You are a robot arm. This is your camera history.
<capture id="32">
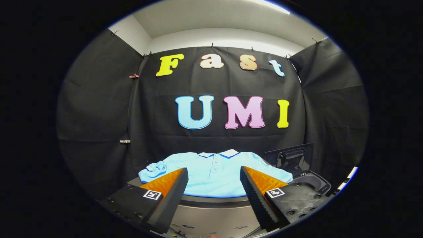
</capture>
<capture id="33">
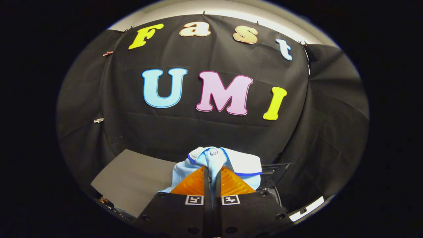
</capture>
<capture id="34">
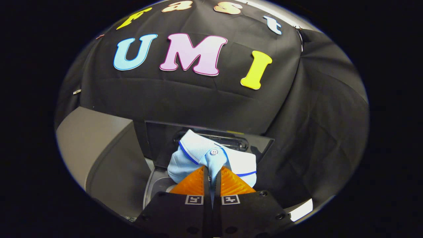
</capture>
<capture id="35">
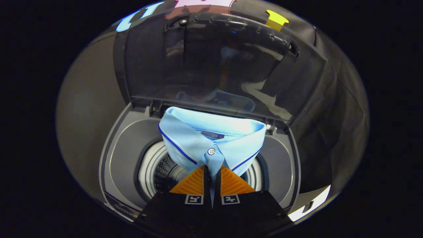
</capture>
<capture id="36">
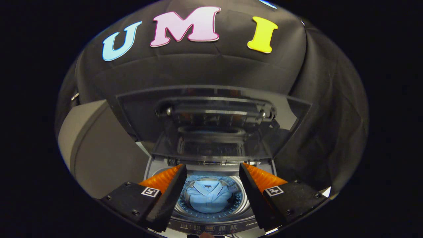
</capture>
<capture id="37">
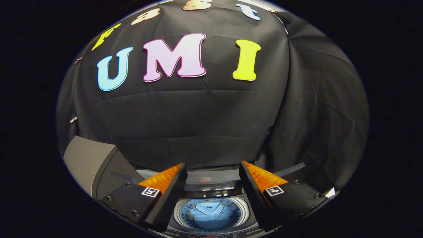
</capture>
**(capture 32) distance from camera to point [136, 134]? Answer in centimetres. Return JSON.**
{"value_cm": 78.1}

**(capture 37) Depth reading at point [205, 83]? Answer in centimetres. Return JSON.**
{"value_cm": 55.3}

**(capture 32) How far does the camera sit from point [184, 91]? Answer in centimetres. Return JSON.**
{"value_cm": 86.4}

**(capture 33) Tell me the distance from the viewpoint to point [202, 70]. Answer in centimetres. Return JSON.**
{"value_cm": 61.3}

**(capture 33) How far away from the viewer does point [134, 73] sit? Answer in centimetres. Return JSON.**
{"value_cm": 54.3}

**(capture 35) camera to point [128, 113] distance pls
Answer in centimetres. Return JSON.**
{"value_cm": 16.3}

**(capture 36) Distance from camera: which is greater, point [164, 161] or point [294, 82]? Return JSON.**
{"value": "point [294, 82]"}

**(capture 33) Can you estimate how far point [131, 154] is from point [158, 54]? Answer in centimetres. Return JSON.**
{"value_cm": 71.4}

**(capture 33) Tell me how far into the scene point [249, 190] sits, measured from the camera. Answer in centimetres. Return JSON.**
{"value_cm": 7.7}

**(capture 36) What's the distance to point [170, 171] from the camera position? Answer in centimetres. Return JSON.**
{"value_cm": 12.1}

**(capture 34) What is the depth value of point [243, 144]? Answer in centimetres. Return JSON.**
{"value_cm": 28.3}

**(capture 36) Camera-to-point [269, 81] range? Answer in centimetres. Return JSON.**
{"value_cm": 57.5}

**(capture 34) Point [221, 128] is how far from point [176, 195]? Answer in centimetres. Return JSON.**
{"value_cm": 75.0}

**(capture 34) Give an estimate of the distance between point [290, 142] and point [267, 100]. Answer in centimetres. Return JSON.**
{"value_cm": 39.3}

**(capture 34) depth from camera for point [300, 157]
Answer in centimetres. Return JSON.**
{"value_cm": 53.3}

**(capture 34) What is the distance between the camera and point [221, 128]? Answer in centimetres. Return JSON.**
{"value_cm": 80.7}

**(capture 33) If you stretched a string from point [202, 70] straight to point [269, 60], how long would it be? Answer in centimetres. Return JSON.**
{"value_cm": 50.1}

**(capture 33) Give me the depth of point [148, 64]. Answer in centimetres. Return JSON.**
{"value_cm": 53.8}

